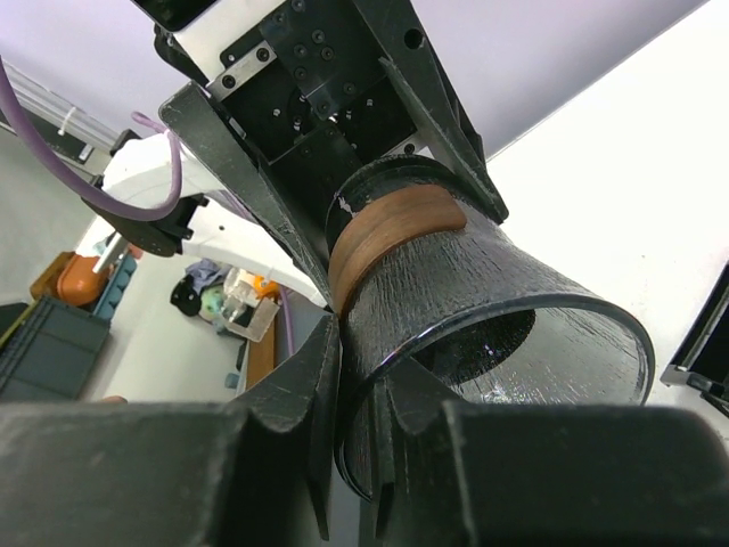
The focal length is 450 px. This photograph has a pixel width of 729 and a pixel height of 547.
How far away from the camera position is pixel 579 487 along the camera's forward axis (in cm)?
3.0

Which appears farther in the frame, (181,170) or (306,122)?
(181,170)

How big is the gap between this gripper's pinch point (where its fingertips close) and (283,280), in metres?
0.44

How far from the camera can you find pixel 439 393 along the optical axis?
84mm

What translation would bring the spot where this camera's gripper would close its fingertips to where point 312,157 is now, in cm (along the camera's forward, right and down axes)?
(6.4, -2.1, -7.3)

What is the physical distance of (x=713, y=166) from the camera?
0.43 metres

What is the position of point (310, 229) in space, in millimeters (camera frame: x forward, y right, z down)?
(201, -23, -19)

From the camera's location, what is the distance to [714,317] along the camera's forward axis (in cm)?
32.7

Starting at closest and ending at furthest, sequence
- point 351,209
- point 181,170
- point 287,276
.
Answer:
point 351,209 < point 181,170 < point 287,276

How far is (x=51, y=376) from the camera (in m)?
1.96

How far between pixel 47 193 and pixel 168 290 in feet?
2.69

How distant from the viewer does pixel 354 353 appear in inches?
4.17

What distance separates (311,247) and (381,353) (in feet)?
0.31

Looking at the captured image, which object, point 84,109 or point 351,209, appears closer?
point 351,209

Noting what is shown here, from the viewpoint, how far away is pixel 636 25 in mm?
605

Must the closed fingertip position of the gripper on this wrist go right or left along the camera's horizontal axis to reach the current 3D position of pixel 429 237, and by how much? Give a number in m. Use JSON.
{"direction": "right", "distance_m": 0.022}

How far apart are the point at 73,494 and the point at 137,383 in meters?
2.63

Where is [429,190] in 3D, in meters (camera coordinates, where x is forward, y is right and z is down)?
(0.144, 0.022, -0.026)

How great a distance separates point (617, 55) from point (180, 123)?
676 mm

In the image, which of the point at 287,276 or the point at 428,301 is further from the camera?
the point at 287,276

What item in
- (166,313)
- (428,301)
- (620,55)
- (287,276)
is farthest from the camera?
(166,313)

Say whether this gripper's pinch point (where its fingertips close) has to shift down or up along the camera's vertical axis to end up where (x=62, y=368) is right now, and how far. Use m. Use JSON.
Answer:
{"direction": "down", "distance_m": 0.418}

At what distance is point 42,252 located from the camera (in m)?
2.37

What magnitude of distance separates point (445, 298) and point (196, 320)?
9.430ft

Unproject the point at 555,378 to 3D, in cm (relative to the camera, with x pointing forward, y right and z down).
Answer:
(13.6, 5.9, 3.3)

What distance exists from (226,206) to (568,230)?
0.42 meters

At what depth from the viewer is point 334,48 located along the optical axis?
197 millimetres
